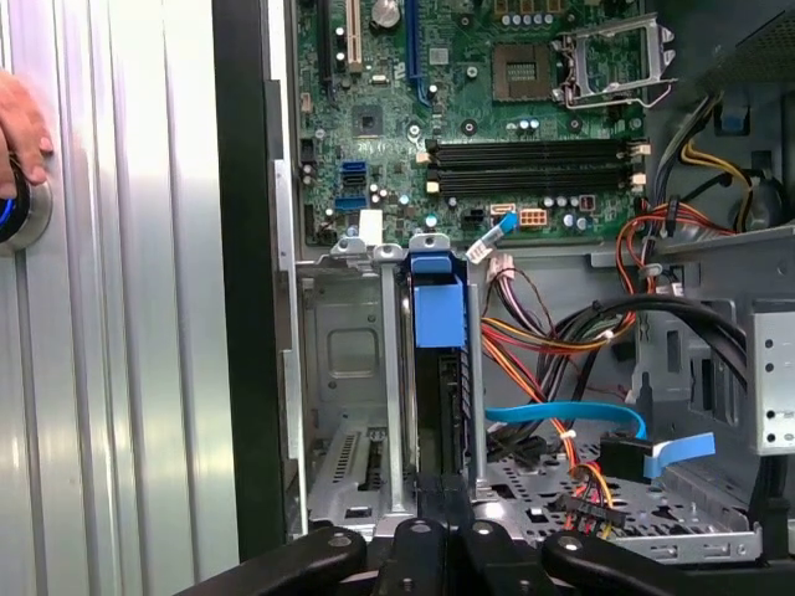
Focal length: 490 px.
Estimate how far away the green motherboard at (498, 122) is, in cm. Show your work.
True size ~ 24.2 cm
Edges: (299, 122), (642, 122)
Size in pixels = 642 - 299 = 343 px
Distance = focal length * true size / size in pixels = 490 * 24.2 / 343 = 34.6 cm
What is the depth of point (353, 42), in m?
0.33
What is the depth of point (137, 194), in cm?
36.3
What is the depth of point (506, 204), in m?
0.34
